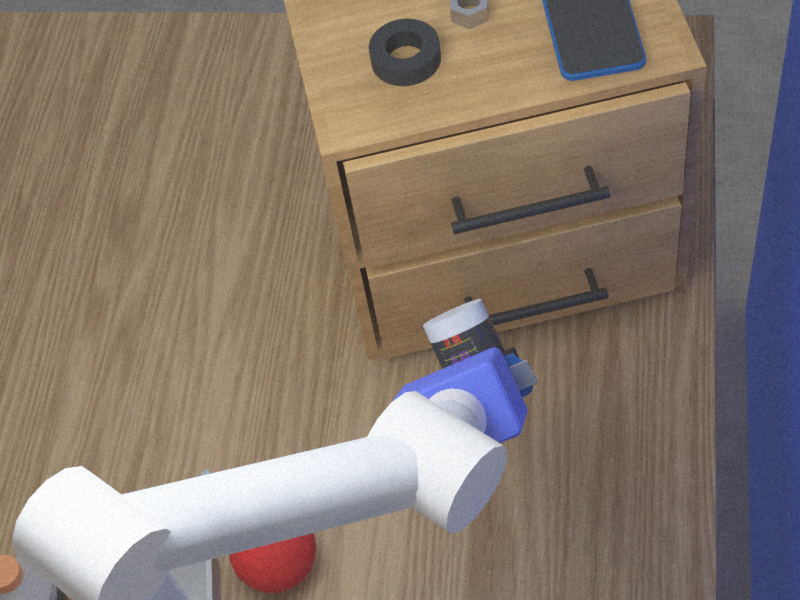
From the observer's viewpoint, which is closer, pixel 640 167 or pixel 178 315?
pixel 640 167

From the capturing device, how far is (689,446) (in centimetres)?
143.4

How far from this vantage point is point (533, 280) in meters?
1.451

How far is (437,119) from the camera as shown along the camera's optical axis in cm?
126.7

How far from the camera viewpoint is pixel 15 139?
174.3 cm

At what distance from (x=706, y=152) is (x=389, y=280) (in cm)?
43.2

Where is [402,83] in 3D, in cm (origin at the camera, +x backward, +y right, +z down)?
(-128.8, 0.2, -18.5)

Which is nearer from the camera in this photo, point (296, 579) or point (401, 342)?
point (296, 579)

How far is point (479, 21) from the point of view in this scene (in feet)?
4.323

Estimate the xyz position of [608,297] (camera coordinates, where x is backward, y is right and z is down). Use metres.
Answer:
(-1.438, 0.199, -0.002)

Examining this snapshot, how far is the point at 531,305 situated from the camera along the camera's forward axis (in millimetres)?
1436

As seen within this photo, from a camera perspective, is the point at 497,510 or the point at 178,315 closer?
the point at 497,510

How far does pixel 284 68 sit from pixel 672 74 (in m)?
0.618

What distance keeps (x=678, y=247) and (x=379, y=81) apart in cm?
37.0

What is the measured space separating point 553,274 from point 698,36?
43.2 cm

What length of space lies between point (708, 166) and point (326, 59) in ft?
1.639

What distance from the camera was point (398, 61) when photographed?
1282 millimetres

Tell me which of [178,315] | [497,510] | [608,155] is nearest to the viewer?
[608,155]

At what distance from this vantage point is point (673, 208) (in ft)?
4.605

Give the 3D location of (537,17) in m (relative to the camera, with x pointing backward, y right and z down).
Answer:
(-1.319, 0.120, -0.247)

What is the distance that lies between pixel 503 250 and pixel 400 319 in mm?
129

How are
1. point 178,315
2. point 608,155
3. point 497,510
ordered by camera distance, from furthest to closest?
point 178,315 → point 497,510 → point 608,155

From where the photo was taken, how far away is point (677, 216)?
1415mm
